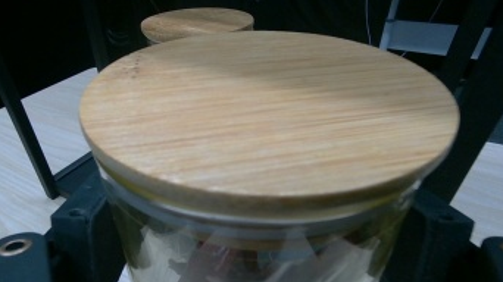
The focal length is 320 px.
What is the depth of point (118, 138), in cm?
5.2
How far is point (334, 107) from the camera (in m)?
0.058
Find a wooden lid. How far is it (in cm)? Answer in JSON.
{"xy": [247, 124], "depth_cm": 5.4}
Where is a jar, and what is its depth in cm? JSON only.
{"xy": [269, 135], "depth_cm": 5.2}
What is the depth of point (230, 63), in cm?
7.4
